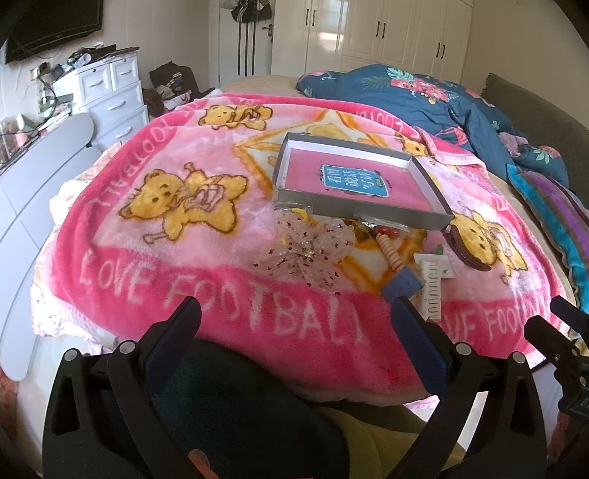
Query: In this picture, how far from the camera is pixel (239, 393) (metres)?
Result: 0.159 meters
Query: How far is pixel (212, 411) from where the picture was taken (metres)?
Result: 0.139 meters
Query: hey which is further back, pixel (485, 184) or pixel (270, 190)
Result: Pixel (485, 184)
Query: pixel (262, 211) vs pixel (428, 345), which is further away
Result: Pixel (262, 211)
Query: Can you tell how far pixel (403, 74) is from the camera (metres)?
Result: 0.643 meters
